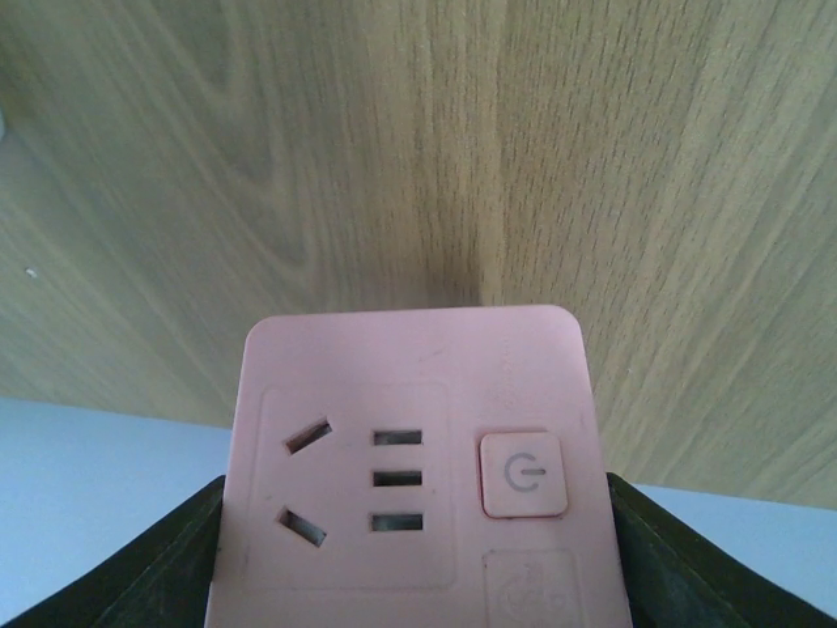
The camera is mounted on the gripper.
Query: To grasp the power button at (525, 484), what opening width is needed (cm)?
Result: 1.2 cm
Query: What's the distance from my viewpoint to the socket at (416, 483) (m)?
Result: 0.078 m
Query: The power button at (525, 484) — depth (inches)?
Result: 2.9 in
